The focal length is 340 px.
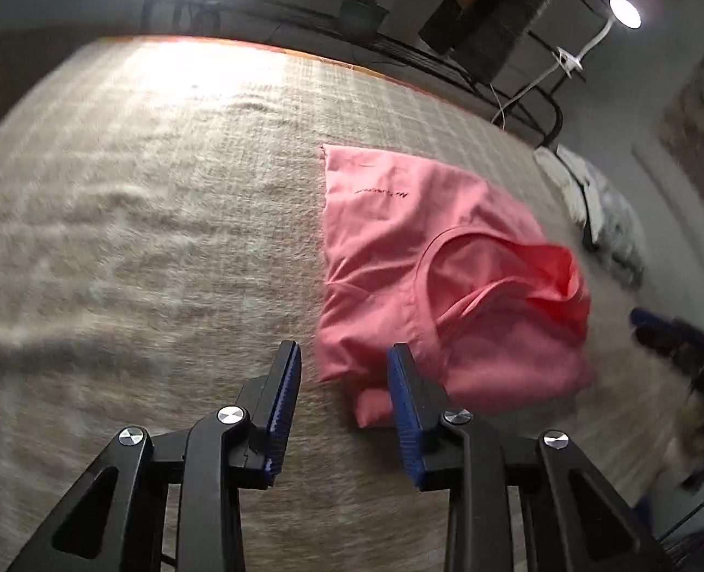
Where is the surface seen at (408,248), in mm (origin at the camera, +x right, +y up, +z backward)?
(39, 25, -227)

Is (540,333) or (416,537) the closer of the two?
(416,537)

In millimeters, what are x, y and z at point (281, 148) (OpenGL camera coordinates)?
(-60, 117, -265)

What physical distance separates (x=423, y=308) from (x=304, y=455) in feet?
0.35

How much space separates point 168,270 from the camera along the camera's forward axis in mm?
177

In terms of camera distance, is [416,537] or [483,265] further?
[483,265]

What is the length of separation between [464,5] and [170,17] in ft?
3.15

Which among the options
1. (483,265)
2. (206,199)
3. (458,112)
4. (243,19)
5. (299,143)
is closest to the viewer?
(206,199)

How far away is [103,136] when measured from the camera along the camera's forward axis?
202 mm

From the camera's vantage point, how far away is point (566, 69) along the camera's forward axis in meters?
0.78

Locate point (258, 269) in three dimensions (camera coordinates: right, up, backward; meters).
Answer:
(-0.057, 0.010, -0.201)

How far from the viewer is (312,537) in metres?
0.13

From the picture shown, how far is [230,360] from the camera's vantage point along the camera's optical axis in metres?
0.17

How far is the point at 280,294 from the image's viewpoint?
19.8cm

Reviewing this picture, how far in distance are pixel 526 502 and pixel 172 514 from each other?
0.15m

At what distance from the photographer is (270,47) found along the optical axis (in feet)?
1.23

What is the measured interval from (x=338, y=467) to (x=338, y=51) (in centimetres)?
133.1

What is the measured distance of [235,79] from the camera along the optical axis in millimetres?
301

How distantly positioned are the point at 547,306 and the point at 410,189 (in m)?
0.15

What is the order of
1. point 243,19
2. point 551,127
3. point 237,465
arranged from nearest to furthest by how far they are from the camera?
point 237,465, point 243,19, point 551,127

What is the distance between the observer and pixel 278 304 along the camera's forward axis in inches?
7.66

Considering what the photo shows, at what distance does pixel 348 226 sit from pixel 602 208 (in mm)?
449

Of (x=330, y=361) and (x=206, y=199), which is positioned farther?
(x=206, y=199)
